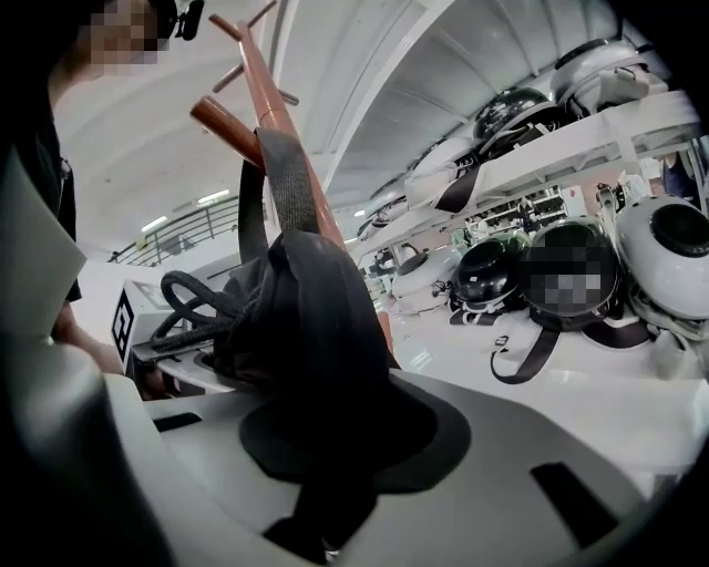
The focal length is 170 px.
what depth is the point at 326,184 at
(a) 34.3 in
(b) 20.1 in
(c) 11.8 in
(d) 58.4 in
(a)
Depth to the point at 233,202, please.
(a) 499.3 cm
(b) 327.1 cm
(b)
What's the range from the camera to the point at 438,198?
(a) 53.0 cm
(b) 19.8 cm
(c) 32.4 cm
(c)
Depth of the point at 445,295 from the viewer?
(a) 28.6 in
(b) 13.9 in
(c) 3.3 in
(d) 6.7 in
(a)
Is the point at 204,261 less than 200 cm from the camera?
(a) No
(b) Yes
(a)
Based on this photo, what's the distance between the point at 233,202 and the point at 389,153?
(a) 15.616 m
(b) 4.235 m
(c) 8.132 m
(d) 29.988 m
(b)
